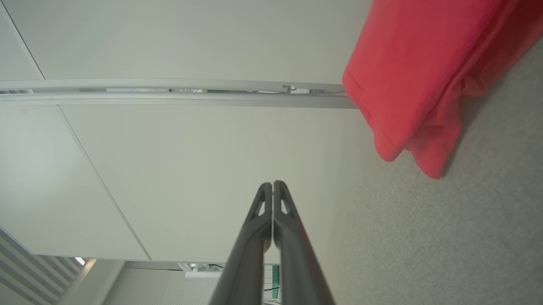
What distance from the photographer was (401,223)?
238 millimetres

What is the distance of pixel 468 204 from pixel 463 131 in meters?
0.06

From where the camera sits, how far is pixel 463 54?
118 millimetres

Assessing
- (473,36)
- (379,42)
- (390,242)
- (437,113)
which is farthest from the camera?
(390,242)

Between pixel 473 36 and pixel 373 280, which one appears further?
pixel 373 280

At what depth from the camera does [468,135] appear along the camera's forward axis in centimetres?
15.5

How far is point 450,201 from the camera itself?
17.0 cm

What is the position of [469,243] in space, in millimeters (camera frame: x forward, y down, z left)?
(151, 68, -149)

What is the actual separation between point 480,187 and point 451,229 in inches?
1.80

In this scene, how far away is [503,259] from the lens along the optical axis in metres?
0.13

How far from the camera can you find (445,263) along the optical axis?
0.17 meters

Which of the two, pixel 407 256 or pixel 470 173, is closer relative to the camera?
pixel 470 173

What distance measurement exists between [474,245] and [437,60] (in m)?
0.14

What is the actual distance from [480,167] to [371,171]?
0.20 meters

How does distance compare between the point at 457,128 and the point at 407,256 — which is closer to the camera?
the point at 457,128

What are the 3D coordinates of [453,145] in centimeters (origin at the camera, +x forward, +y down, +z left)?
(16.1, -0.6, -14.4)

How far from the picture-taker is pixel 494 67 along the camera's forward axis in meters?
0.13

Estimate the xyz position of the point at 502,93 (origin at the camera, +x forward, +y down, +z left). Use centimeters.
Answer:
(12.8, -3.8, -15.0)

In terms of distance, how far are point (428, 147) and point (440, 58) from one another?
75mm

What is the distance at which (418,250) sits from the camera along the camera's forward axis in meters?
0.21

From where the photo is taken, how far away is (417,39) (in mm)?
150

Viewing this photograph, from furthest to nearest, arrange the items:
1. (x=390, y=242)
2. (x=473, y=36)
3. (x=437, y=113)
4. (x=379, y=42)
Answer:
(x=390, y=242)
(x=379, y=42)
(x=437, y=113)
(x=473, y=36)

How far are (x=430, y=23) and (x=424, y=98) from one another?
51 mm
